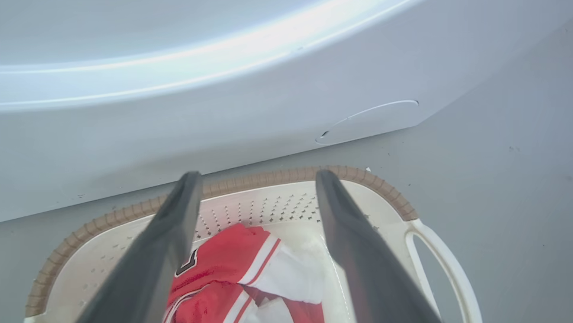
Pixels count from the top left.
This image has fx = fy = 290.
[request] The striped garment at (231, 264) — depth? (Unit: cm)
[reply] 28.9
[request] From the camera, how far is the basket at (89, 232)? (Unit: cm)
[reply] 21.2
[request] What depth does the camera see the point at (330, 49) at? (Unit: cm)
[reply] 17.1
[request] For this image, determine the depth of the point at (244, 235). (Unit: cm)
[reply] 32.0
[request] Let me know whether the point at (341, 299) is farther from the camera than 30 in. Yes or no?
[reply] No.
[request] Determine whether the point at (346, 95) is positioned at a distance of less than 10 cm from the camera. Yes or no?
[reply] No.
